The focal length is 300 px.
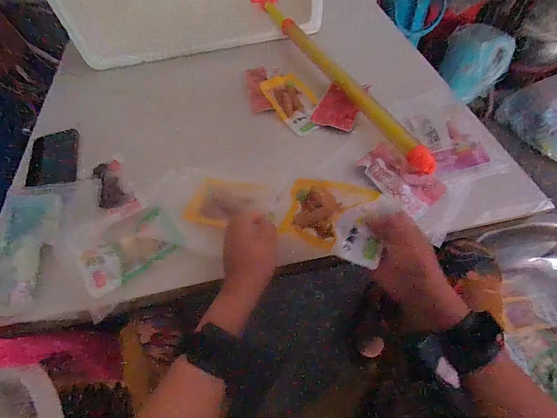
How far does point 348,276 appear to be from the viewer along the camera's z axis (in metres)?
0.301

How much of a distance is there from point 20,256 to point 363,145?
50.5cm

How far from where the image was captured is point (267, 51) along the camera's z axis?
0.631m

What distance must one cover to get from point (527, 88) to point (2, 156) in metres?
1.566

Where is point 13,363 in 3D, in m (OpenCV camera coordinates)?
(-0.327, 0.191, 0.367)

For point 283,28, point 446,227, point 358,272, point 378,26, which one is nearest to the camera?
point 358,272

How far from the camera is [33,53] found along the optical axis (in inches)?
32.22

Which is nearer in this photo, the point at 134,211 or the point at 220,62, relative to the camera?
the point at 134,211

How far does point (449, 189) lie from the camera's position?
0.419 metres

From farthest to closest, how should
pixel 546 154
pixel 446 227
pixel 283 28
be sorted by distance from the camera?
1. pixel 546 154
2. pixel 283 28
3. pixel 446 227

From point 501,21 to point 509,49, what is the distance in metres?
0.084

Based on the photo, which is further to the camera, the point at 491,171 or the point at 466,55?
the point at 466,55

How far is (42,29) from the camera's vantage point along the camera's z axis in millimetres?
819

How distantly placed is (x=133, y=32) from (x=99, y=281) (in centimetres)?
51.9

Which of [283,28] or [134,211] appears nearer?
[134,211]

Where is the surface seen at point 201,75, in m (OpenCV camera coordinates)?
(-0.170, -0.297, 0.659)

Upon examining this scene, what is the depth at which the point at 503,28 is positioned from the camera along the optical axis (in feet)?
2.855

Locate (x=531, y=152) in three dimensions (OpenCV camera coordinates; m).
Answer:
(0.824, -0.183, 0.968)

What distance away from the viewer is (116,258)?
384mm

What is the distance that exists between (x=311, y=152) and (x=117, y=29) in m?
0.482

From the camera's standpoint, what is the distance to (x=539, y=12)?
0.854m

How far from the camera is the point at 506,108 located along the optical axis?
1013 mm

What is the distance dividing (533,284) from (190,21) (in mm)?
1004
